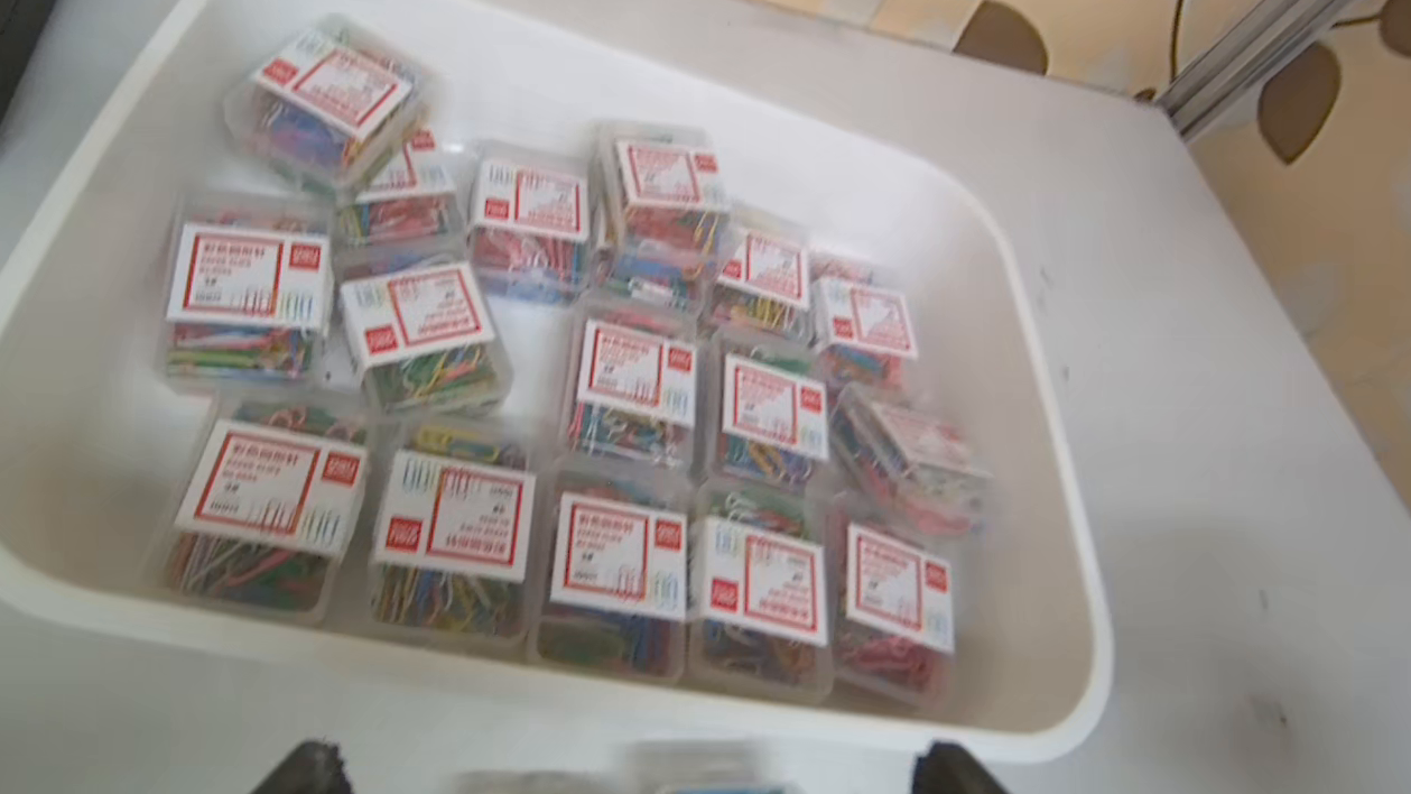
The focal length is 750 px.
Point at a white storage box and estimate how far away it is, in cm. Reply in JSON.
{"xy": [57, 443], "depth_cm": 21.9}
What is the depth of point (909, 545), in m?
0.299
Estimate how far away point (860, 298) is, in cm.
36.1
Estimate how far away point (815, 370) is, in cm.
33.3
